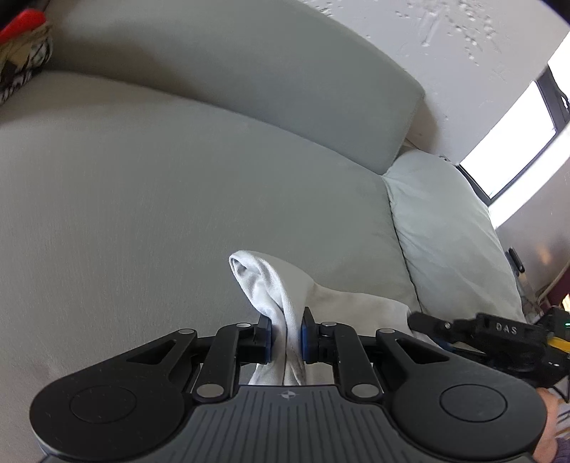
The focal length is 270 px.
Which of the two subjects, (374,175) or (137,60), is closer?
(137,60)

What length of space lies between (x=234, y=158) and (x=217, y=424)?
288 millimetres

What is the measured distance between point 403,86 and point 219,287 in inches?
21.14

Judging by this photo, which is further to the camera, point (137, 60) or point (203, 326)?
point (137, 60)

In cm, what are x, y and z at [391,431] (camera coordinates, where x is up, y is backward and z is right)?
(-4.0, -4.4, 2.2)

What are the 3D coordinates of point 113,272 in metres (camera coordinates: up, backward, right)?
(-0.015, -0.137, -0.109)

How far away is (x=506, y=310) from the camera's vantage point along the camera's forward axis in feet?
1.046

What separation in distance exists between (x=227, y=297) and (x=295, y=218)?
13.5cm

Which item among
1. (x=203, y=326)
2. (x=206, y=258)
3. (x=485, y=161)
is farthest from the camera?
(x=485, y=161)

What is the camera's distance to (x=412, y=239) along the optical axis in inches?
15.96

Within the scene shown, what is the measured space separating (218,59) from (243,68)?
49 mm

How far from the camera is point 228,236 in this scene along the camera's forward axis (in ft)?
0.690

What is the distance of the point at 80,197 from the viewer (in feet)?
0.505

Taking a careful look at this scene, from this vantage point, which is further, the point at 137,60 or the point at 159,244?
the point at 137,60

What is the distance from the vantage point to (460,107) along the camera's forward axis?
0.562 metres

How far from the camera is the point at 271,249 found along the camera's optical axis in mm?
229

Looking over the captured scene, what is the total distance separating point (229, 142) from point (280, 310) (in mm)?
256

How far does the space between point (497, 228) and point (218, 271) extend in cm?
127.3

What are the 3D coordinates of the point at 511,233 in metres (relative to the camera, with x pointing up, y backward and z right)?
(0.074, -0.927, 1.066)

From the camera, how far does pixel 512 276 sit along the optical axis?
0.385 m

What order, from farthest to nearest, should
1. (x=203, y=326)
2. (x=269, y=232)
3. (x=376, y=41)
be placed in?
(x=376, y=41) → (x=269, y=232) → (x=203, y=326)

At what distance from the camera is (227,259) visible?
0.628 ft

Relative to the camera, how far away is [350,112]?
45.0cm
